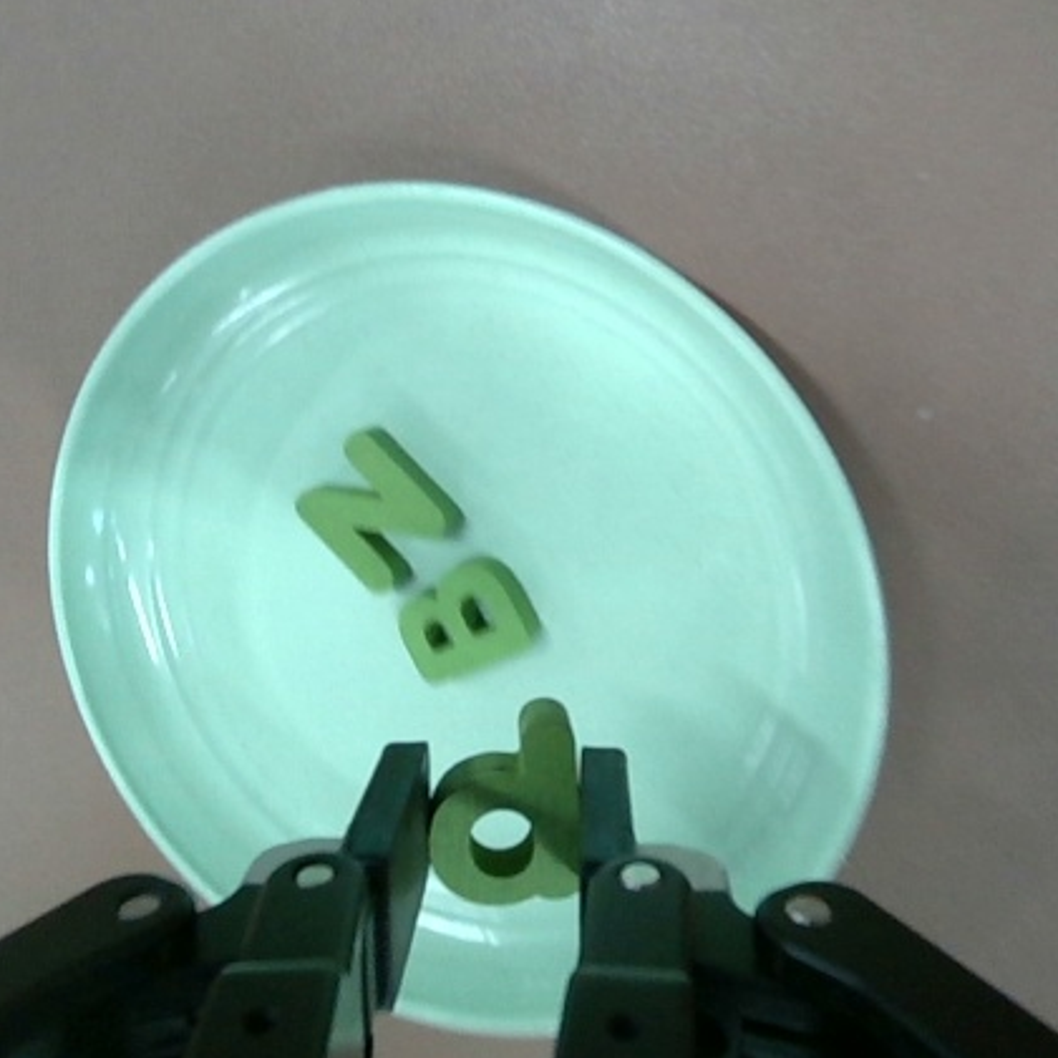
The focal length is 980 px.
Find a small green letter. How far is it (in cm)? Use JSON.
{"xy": [472, 620], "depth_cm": 22.7}
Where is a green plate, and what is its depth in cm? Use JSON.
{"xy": [623, 452], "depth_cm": 21.7}
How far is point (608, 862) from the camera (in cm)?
12.4
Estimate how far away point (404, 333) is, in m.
0.224
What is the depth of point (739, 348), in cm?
18.5
